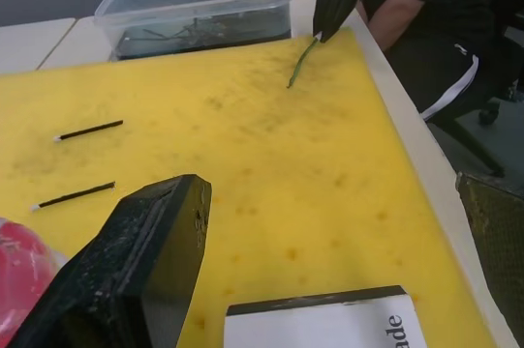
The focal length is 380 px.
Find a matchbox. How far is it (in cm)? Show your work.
Pixel: (325, 337)
Edges: (224, 335), (423, 335)
Apparent span = 423 − 224 = 199 px
Real span ≈ 8.2 cm
Distance = focal length × real span / apparent span = 380 × 8.2 / 199 = 15.7 cm
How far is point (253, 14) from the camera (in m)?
0.383
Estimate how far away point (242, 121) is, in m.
0.289
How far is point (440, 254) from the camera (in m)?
0.191
